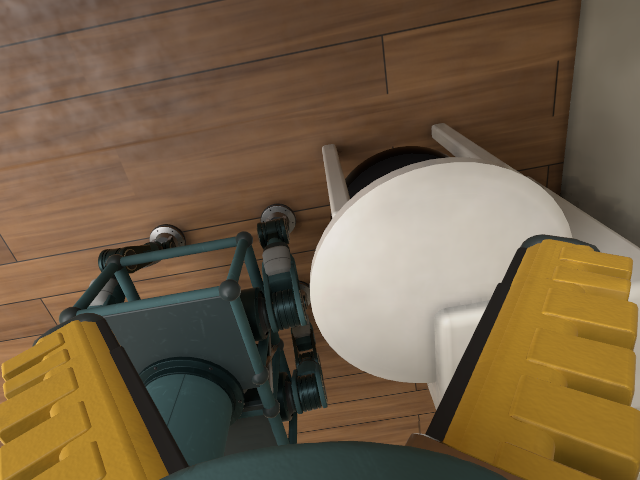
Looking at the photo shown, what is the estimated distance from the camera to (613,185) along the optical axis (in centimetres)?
88.9

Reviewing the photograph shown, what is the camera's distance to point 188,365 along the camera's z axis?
673mm

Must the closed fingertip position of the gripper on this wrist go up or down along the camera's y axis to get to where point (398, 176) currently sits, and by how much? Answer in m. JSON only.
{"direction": "up", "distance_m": 0.114}

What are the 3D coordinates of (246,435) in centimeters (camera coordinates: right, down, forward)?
(-14.5, 38.6, 78.5)

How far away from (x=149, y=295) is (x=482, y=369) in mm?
1276

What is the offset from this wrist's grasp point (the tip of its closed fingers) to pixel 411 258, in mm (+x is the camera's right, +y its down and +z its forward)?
(143, 6, 498)

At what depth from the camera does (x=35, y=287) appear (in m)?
1.185

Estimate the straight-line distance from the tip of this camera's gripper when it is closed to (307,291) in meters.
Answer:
1.091

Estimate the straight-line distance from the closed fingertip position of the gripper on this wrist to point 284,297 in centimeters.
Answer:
62.4

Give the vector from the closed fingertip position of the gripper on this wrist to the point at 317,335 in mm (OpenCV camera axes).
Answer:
(-7, 292, 1192)

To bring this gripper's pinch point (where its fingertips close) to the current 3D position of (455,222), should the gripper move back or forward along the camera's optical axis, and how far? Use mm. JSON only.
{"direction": "forward", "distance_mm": 474}

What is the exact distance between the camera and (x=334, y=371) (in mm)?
1387

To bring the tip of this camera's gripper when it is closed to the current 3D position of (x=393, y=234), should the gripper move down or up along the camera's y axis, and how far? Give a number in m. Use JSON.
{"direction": "up", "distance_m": 0.031}

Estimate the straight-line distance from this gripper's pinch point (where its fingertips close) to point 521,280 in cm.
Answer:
5.6

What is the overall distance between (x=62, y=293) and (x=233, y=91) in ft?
2.650

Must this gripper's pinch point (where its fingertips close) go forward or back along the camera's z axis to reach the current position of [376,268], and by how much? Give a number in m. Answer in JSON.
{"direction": "forward", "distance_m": 0.506}

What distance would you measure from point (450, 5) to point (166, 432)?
1.032 m

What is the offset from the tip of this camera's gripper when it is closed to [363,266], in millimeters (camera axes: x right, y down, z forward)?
(70, 19, 505)

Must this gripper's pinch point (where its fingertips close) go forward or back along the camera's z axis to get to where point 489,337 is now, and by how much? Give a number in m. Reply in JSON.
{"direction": "back", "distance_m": 0.039}

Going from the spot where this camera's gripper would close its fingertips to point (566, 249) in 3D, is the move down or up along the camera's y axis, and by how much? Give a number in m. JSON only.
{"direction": "up", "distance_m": 0.021}
